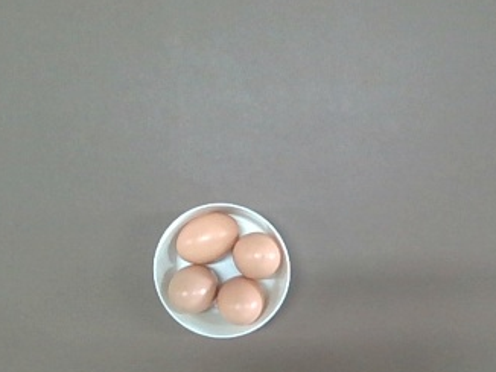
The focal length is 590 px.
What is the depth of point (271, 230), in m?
0.52
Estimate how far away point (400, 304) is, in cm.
56.4
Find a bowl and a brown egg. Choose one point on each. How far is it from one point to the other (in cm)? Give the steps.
Bowl: at (206, 324), depth ≈ 52.4 cm
Brown egg: at (241, 301), depth ≈ 51.1 cm
Gap across the image ≈ 3.9 cm
Depth gap = 52.4 − 51.1 = 1.3 cm
Distance = √(gap across the image² + depth gap²) = √(3.9² + 1.3²) = 4.1 cm
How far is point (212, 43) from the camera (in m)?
0.53
